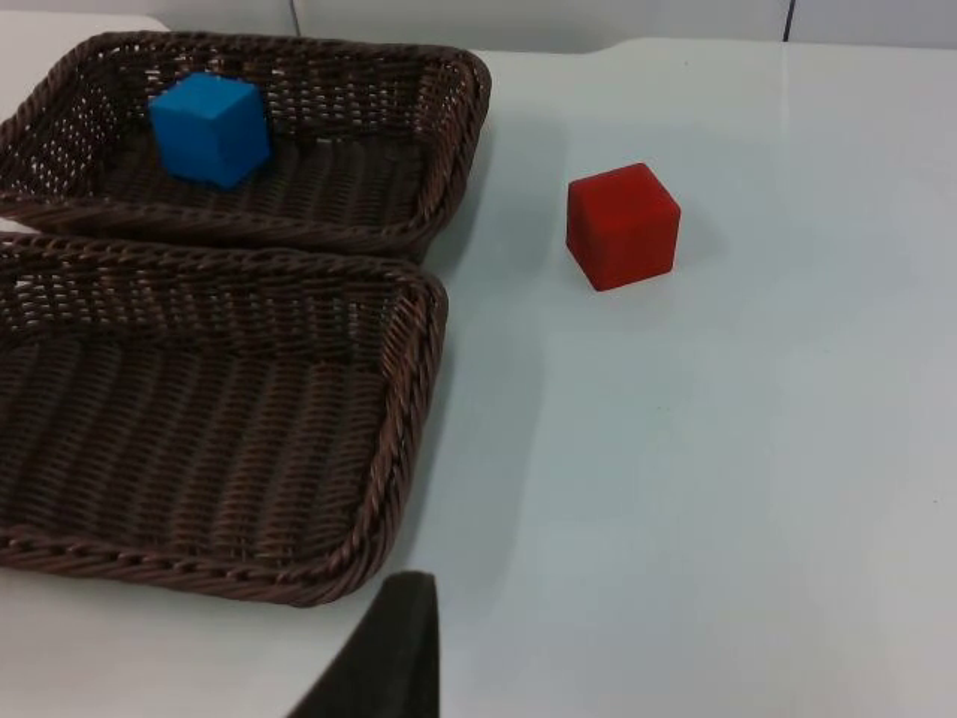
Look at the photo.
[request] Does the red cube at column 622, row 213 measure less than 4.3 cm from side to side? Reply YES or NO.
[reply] NO.
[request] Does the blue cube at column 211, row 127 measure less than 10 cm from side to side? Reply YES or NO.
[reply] YES.
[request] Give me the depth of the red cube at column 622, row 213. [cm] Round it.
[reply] 51 cm.
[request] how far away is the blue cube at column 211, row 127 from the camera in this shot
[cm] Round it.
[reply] 56 cm.
